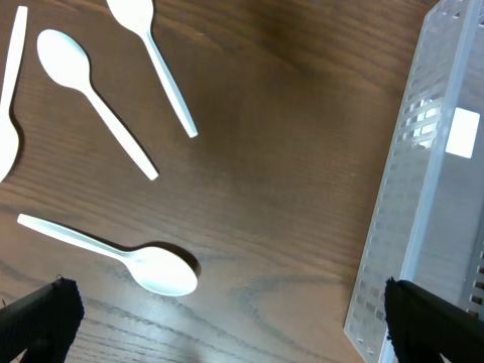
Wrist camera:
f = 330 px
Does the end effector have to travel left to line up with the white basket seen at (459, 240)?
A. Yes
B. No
B
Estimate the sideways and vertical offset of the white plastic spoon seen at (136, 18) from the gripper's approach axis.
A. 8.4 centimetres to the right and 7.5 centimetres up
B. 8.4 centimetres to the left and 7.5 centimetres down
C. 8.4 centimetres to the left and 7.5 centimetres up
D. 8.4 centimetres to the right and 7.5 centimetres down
C
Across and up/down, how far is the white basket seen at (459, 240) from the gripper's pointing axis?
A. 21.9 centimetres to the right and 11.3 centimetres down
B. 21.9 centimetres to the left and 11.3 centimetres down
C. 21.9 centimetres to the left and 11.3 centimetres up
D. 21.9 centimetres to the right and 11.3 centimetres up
A
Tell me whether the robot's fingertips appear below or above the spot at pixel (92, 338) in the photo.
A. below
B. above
B
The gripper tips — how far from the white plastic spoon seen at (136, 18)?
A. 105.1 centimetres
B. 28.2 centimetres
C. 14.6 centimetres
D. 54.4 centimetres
B
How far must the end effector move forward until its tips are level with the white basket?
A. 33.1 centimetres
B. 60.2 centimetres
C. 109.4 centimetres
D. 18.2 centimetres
D
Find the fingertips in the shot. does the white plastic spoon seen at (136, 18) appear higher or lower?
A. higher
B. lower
A
